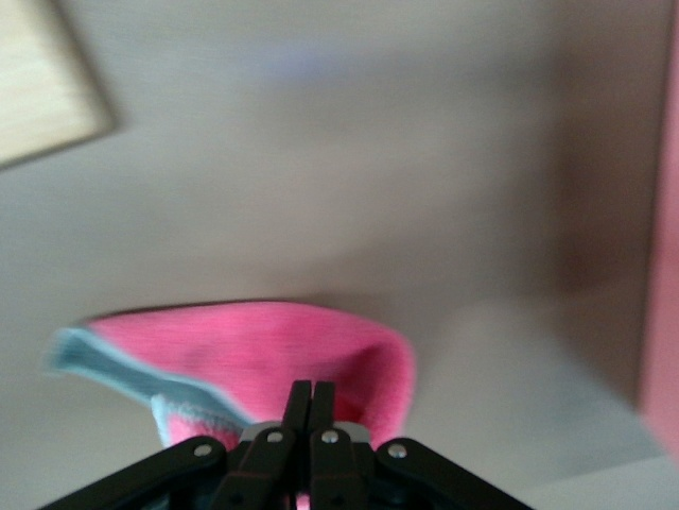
When the cloth @ (x=265, y=345) and the spot at (x=286, y=119) are compared by distance to the camera, the closer is the spot at (x=286, y=119).
From the viewpoint of this photo, the spot at (x=366, y=179) is 199 millimetres away.
The distance between the lens and the spot at (x=178, y=141) is 184 millimetres.
